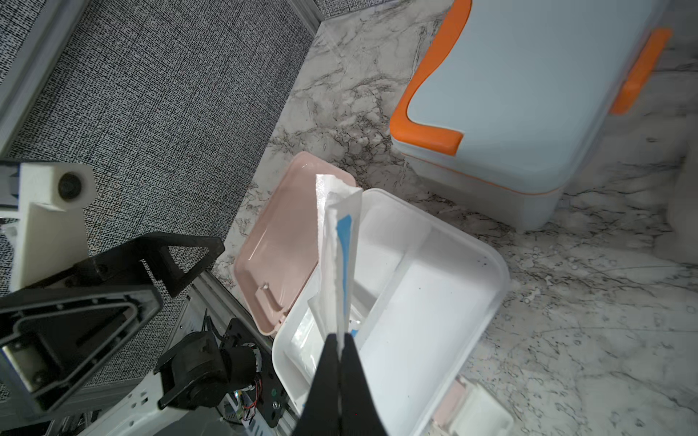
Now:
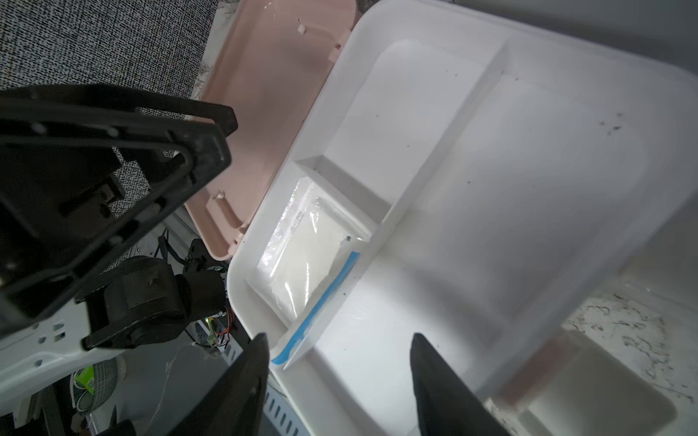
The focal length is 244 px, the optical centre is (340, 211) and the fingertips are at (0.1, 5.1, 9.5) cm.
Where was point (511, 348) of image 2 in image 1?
[441, 392]
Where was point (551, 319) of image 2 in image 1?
[457, 371]
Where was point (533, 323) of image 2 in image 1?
[452, 375]
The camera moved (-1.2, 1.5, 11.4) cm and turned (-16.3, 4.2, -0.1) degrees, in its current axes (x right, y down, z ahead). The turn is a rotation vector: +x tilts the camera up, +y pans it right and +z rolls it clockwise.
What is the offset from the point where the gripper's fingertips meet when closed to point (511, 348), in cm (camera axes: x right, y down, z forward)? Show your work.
In image 1: (441, 392)
Lens distortion: small
Without the rotation = (441, 392) rotated by (16.3, -4.2, 0.1) degrees = (408, 298)
Disparity in x = 408 - 511 = -103 px
Pixels from centre = 408 - 340 = 68 px
Depth = (focal length × move right - pixels from centre × move ahead) / disparity = (244 × (-1.2) - 68 × 11.4) / (-103) = (-292.8 - 775.2) / (-103) = -1068 / (-103) = 10.4 cm
Right of the camera ≈ 7.3 cm
Down from the camera ≈ 5.5 cm
From the fingertips = (right, down, depth) - fingertips = (7.3, 5.5, 10.4) - (0.1, 5.1, 9.5) = (7.2, 0.4, 0.9) cm
Between the fingers? no
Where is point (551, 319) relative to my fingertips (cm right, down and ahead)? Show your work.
In image 1: (457, 371)
Lens distortion: small
Without the rotation = (457, 371) rotated by (16.3, -4.2, 0.1) degrees = (423, 283)
Disparity in x = 423 - 551 = -128 px
Pixels from centre = 423 - 340 = 83 px
Depth = (focal length × move right - pixels from centre × move ahead) / disparity = (244 × (-1.2) - 83 × 11.4) / (-128) = (-292.8 - 946.2) / (-128) = -1239 / (-128) = 9.7 cm
Right of the camera ≈ 8.4 cm
Down from the camera ≈ 4.0 cm
From the fingertips = (right, down, depth) - fingertips = (8.4, 4.0, 9.7) - (0.1, 5.1, 9.5) = (8.3, -1.1, 0.2) cm
Between the fingers? no
